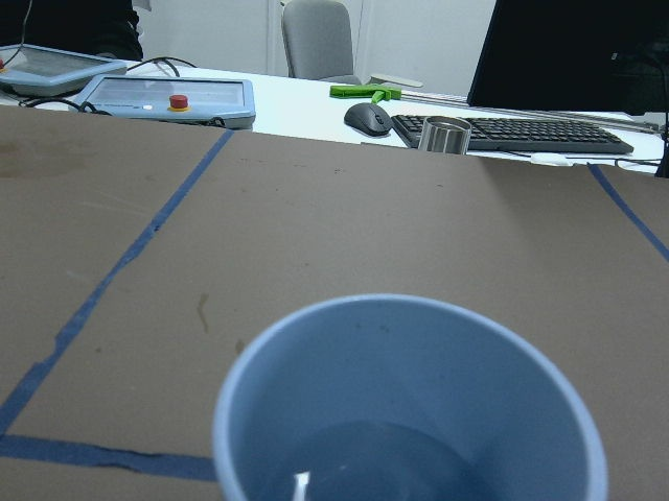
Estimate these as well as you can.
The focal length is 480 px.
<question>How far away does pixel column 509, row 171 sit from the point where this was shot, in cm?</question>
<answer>51.7 centimeters</answer>
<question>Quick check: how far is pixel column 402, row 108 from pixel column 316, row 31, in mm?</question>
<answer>669 millimeters</answer>
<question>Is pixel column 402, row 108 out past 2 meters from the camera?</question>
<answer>no</answer>
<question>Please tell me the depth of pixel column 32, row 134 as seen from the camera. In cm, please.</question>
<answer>48.2 centimeters</answer>
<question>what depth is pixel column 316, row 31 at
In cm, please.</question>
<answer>154.2 centimeters</answer>
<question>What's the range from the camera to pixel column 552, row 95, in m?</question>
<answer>0.603 meters</answer>
